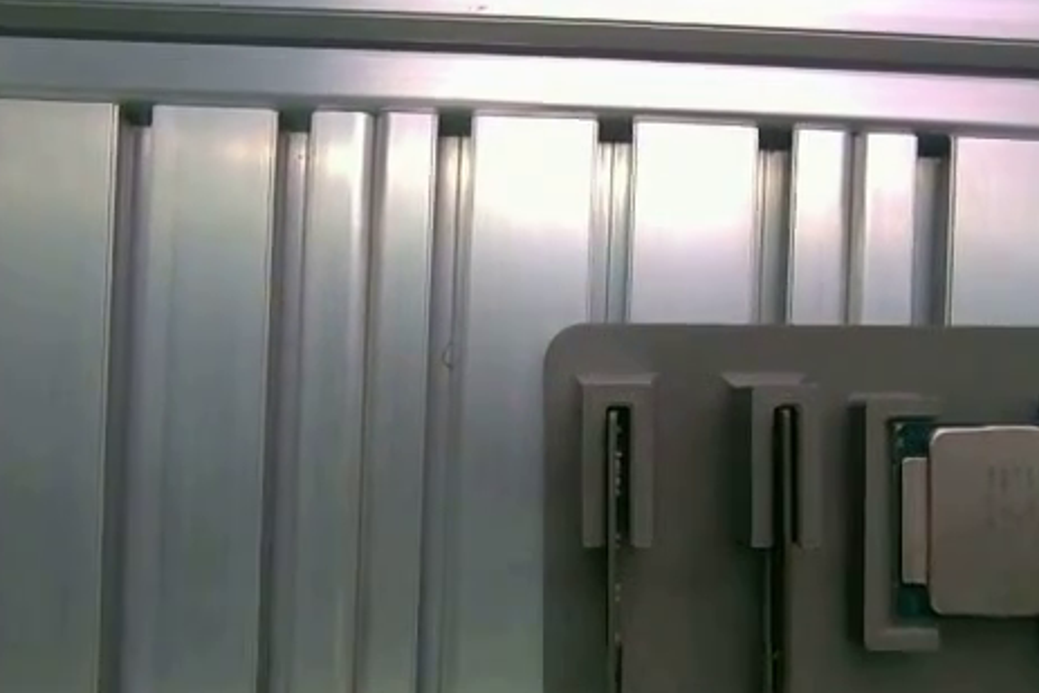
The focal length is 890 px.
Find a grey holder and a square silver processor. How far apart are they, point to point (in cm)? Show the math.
Grey holder: at (716, 368), depth ≈ 21.2 cm
Square silver processor: at (1013, 521), depth ≈ 19.8 cm
Offset in the image plane ≈ 7.3 cm
Depth offset = 21.2 - 19.8 = 1.4 cm
Total distance = √(offset in the image plane² + depth offset²) = √(7.3² + 1.4²) = 7.4 cm
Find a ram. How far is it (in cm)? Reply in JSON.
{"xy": [618, 528], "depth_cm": 19.3}
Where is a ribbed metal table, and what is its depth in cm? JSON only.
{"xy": [200, 481], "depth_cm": 21.8}
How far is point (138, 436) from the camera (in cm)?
21.8
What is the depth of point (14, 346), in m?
0.217
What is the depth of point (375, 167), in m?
0.220
